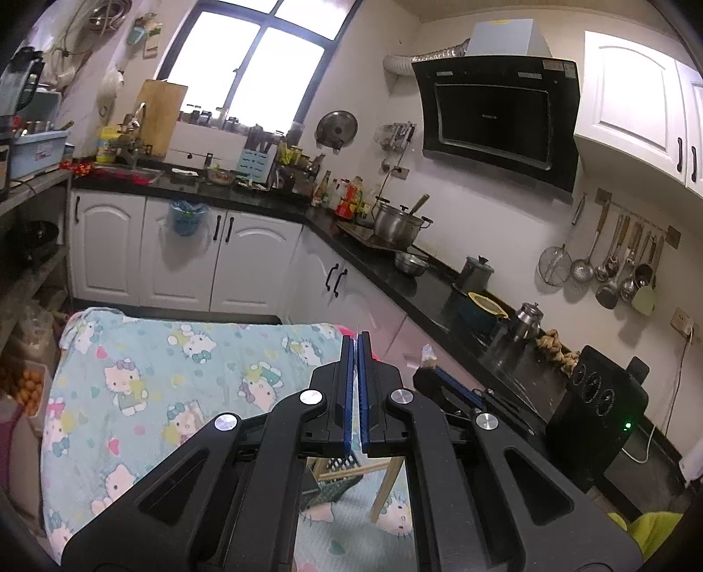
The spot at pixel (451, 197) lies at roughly one hundred thirty-four centimetres from the camera.
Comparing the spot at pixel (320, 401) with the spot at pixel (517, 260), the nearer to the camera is the spot at pixel (320, 401).
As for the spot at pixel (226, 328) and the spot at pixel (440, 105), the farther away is the spot at pixel (440, 105).
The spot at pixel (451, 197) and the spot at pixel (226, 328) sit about one hundred twenty-five centimetres from each other.
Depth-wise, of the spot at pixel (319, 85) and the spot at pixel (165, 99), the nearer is the spot at pixel (165, 99).
